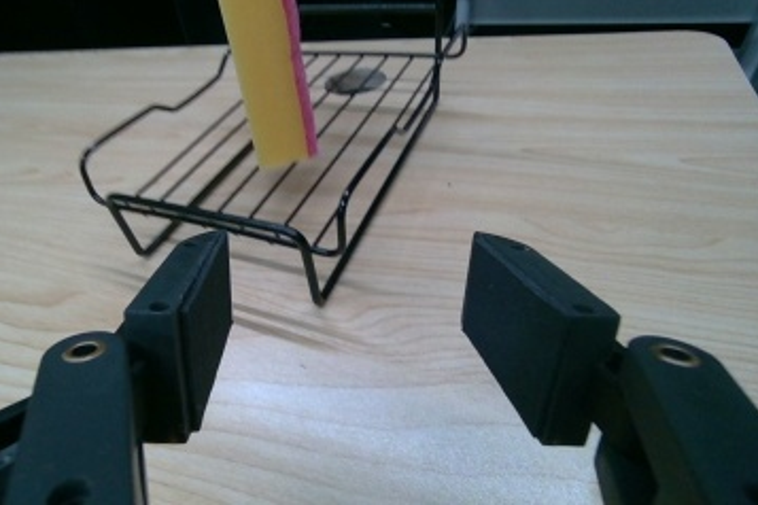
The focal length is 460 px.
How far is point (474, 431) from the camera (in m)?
0.155
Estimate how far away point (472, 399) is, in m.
0.163
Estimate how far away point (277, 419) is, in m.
0.171
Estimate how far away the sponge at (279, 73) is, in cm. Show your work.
True span: about 2.8 cm
Opposite edges: (241, 83), (303, 68)
Apparent span = sqrt((303 - 241)^2 + (83 - 68)^2) = 64 px
Depth = focal length * true span / apparent span = 460 * 2.8 / 64 = 20.1 cm
